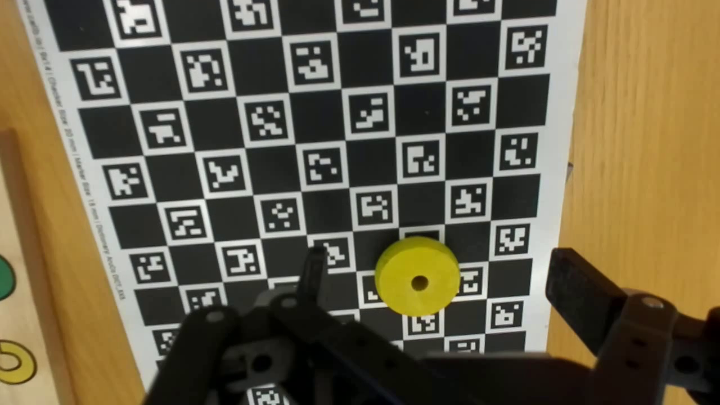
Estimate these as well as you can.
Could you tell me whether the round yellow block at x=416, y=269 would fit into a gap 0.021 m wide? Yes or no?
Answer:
No.
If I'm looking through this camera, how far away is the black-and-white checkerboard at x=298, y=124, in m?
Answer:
0.161 m.
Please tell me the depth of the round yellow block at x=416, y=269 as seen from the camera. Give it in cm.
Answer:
17.4 cm.
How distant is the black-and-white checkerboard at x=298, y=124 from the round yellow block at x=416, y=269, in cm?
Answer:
7.6 cm.
